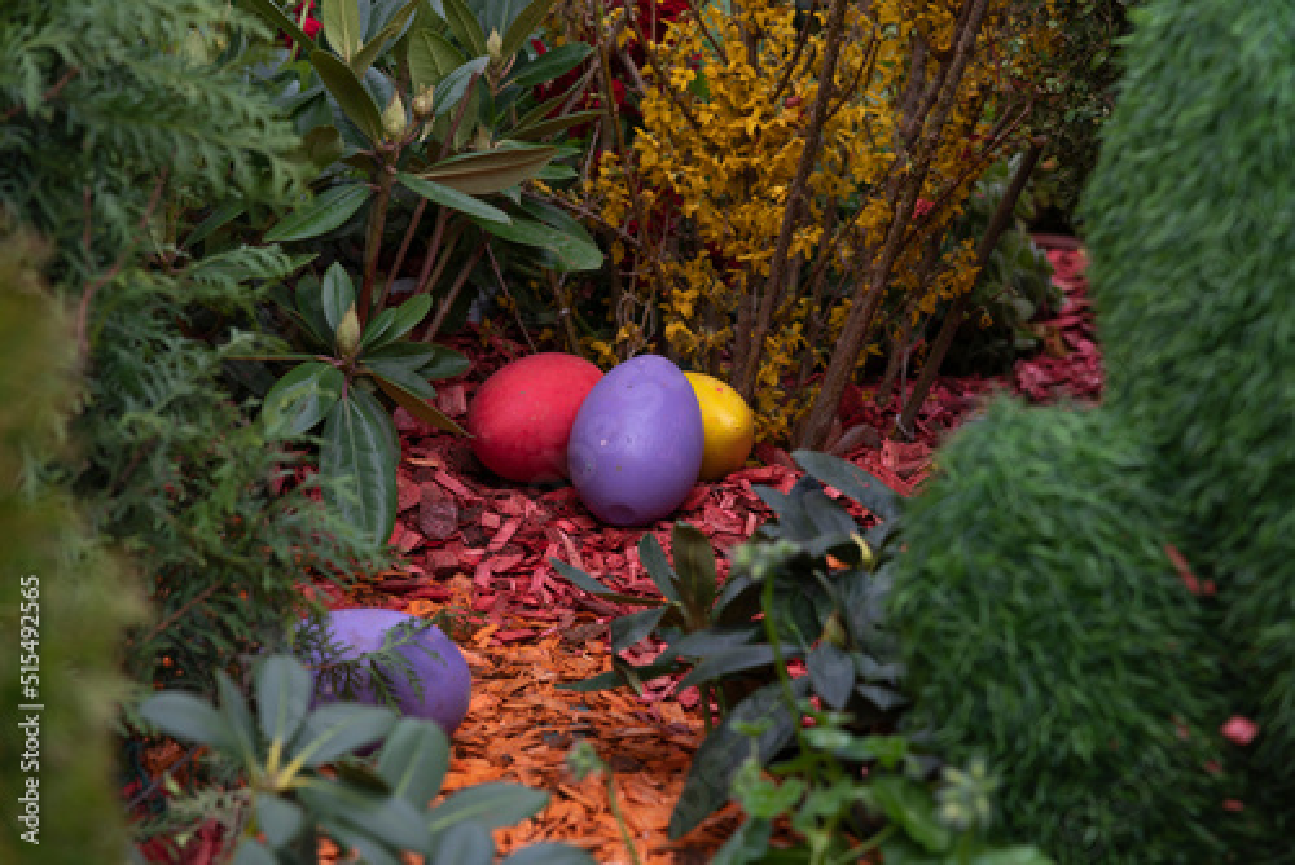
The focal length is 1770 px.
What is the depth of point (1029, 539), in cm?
117.9
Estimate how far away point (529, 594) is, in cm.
176.7
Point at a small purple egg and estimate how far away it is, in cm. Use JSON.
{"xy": [638, 444], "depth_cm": 181.9}
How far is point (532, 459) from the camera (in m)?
1.92
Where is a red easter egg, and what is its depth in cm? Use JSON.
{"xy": [529, 415], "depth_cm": 190.6}
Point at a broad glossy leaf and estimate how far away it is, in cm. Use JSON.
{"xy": [734, 752], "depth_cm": 132.0}
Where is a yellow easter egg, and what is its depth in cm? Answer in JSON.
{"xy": [723, 426], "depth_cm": 193.3}
